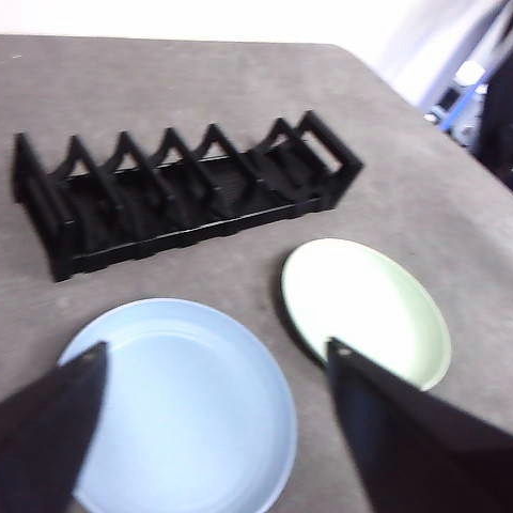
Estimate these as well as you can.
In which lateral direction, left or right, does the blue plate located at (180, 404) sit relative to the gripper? left
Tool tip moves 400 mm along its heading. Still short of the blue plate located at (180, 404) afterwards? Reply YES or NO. NO.
